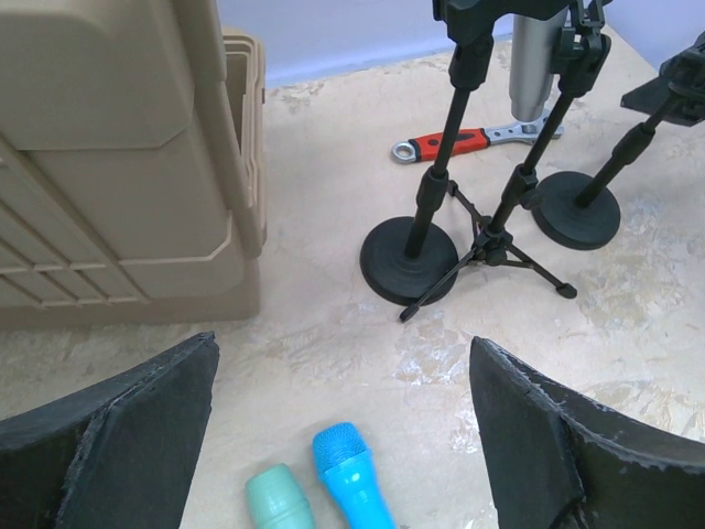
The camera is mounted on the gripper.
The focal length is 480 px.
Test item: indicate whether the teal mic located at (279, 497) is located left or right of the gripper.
The teal mic located at (279, 497) is positioned to the gripper's left.
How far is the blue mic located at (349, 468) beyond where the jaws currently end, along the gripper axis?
Counting only the direction the gripper points, the blue mic located at (349, 468) is ahead of the jaw tips by 5.1 centimetres.
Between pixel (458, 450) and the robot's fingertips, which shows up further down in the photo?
In the photo, pixel (458, 450) appears further down.
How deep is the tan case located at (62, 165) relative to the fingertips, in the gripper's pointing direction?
The along-axis distance from the fingertips to the tan case located at (62, 165) works out to 5.4 centimetres.
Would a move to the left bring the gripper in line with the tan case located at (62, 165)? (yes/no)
yes
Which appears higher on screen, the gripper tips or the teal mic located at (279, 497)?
In the picture, the gripper tips appear higher than the teal mic located at (279, 497).
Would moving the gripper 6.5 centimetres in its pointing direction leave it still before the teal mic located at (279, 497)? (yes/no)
no
